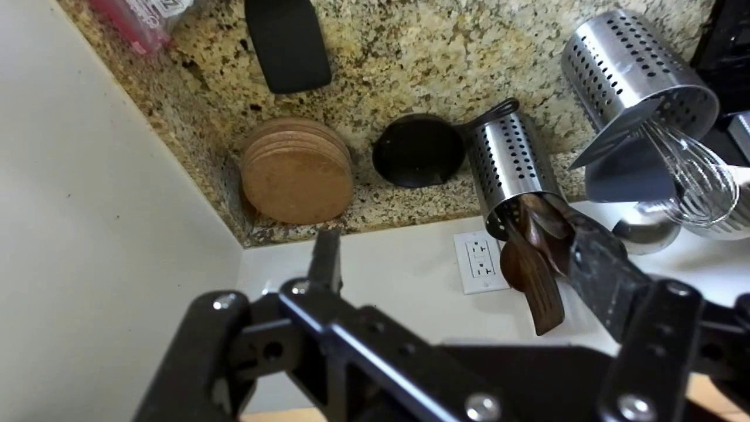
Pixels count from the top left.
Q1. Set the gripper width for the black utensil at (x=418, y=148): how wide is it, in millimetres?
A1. Around 155 mm, I'd say.

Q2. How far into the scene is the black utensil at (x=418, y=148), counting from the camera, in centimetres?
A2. The depth is 72.5 cm.

